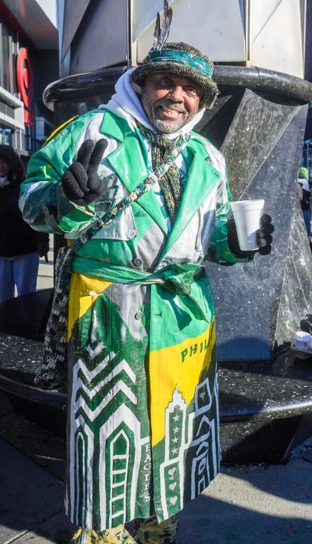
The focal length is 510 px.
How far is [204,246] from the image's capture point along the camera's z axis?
1973 millimetres

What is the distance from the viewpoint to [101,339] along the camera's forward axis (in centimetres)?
184

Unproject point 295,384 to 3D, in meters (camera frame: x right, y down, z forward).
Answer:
(0.78, 0.63, 2.84)

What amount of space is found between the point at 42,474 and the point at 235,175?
2.19 meters

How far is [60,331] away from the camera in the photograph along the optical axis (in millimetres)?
2004

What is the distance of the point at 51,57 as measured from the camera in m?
22.9

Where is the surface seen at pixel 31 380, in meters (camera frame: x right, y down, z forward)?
(-0.69, 0.60, 2.85)

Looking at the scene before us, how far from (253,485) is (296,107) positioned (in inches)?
99.1

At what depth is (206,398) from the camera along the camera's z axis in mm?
2035

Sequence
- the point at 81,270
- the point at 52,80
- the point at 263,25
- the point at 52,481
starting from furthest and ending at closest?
the point at 52,80 → the point at 263,25 → the point at 52,481 → the point at 81,270

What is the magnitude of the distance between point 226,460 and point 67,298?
1594mm

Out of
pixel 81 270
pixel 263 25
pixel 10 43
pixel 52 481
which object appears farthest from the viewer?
pixel 10 43

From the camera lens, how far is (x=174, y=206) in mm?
1858

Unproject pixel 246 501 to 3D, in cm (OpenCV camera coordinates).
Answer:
(47, 119, 264)

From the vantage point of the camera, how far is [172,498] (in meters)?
1.96

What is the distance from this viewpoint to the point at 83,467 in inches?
74.7

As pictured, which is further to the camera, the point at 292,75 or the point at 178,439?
the point at 292,75

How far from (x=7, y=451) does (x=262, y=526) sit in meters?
1.58

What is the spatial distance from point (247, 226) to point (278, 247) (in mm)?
1720

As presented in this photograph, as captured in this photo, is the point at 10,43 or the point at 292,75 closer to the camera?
the point at 292,75

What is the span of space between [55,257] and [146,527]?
7.65 feet

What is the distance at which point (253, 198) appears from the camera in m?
3.42

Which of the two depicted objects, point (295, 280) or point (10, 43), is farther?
point (10, 43)
